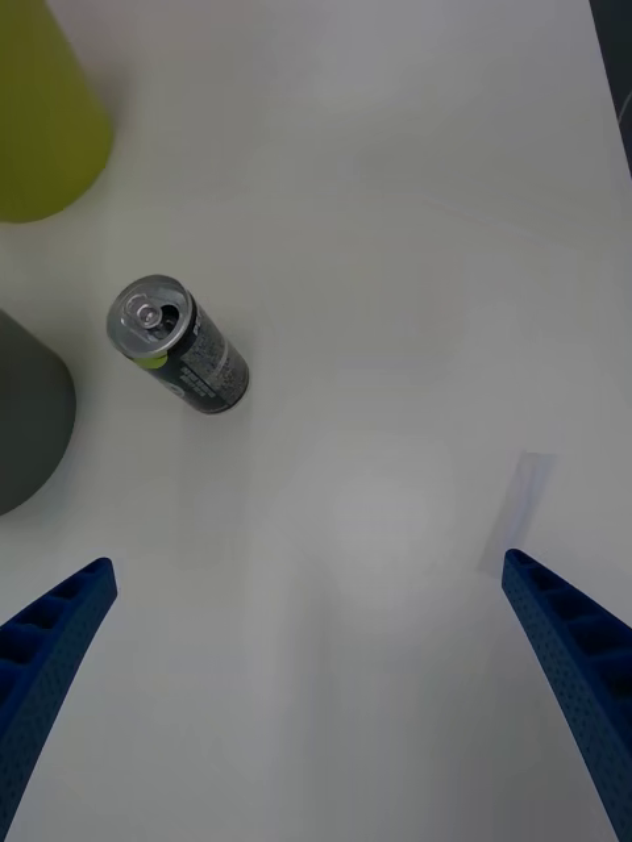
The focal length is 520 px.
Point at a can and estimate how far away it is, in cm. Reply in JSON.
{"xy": [161, 325], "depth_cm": 29.1}
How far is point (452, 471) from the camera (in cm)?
33.3
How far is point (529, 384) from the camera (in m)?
0.338
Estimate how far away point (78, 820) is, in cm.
32.2
